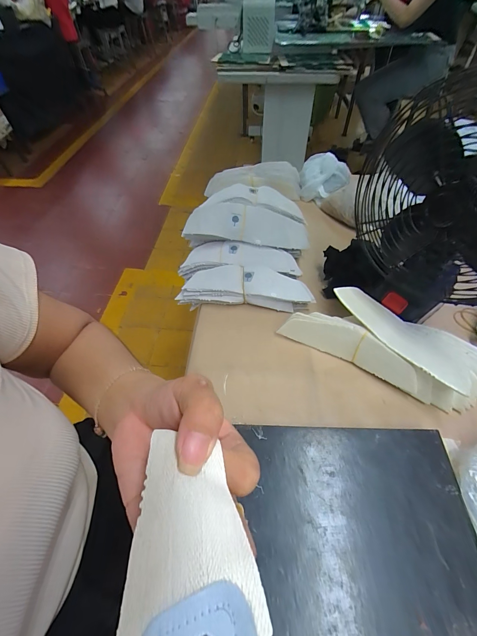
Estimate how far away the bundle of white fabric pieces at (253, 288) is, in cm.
47.6
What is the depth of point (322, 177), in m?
0.632
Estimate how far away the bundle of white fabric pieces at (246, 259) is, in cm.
50.9
